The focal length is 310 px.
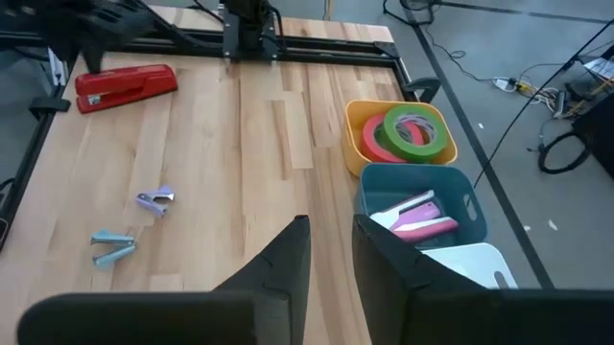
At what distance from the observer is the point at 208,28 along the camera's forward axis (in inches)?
30.06

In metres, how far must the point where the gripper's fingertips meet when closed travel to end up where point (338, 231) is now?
0.437

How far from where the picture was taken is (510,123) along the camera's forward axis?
2.118m

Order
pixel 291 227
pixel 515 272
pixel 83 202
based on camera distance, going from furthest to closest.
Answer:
pixel 515 272 → pixel 83 202 → pixel 291 227

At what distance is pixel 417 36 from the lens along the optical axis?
251.8 centimetres

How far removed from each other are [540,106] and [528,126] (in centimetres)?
29.5

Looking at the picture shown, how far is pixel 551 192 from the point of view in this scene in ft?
5.993

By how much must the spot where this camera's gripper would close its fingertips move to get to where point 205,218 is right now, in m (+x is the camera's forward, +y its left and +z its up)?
(0.398, 0.171, -0.054)

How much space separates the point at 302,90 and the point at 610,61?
9.890 feet

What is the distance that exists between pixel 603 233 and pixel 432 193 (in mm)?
1853

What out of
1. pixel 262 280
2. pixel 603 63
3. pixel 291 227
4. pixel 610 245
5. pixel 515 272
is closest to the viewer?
pixel 262 280

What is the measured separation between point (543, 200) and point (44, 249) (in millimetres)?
2208

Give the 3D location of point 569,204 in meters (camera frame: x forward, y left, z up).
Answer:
(1.794, -1.545, -0.174)

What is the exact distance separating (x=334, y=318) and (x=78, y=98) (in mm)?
596

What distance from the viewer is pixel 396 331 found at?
69mm

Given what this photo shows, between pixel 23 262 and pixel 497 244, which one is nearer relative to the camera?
pixel 23 262

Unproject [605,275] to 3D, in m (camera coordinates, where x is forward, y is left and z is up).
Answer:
(1.575, -1.538, -0.514)

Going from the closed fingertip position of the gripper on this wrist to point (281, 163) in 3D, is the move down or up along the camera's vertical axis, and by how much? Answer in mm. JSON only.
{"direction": "up", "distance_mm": 40}

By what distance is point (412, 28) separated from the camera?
2.576 metres

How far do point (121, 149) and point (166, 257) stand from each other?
0.224m

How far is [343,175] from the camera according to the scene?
600 millimetres

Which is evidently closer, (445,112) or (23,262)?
(23,262)

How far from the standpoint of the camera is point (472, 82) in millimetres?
2295

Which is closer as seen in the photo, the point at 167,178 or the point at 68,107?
the point at 167,178

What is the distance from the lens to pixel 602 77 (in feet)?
7.360

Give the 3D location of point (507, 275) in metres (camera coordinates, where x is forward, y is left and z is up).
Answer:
(0.463, -0.306, -0.152)

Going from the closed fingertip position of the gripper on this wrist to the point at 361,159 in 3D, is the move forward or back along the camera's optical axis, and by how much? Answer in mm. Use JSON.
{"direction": "forward", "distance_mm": 425}
